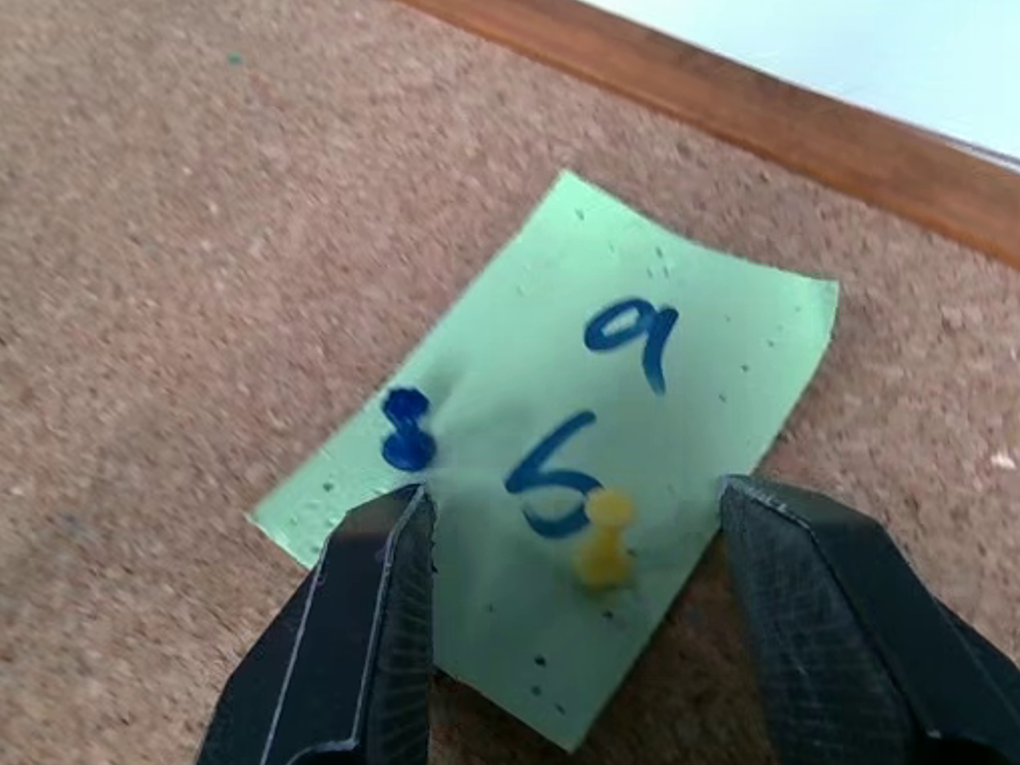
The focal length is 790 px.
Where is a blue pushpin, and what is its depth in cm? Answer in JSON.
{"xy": [406, 448], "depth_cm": 10.9}
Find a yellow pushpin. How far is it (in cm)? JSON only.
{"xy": [603, 567], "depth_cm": 10.1}
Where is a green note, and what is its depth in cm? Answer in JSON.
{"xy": [671, 388], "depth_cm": 11.3}
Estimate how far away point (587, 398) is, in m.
0.114
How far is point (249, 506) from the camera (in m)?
0.110
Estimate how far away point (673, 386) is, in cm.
11.4
